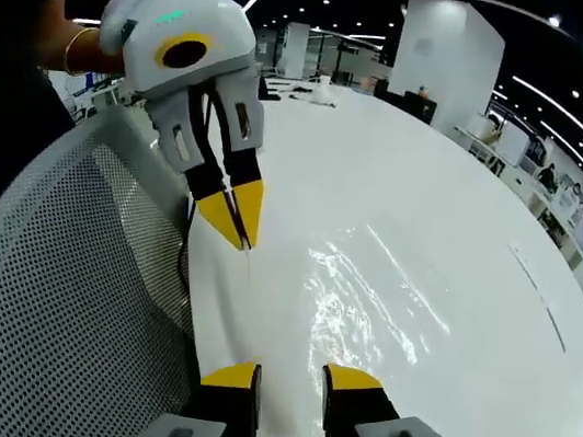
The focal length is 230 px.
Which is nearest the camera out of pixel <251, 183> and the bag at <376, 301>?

Pixel <251, 183>

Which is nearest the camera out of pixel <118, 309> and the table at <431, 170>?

Pixel <118, 309>

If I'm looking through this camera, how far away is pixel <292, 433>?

Roughly 11.0 centimeters

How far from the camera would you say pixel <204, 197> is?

Roughly 14.8 centimeters

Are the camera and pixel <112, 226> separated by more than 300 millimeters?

Nope

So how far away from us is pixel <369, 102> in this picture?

Roughly 119.5 centimeters

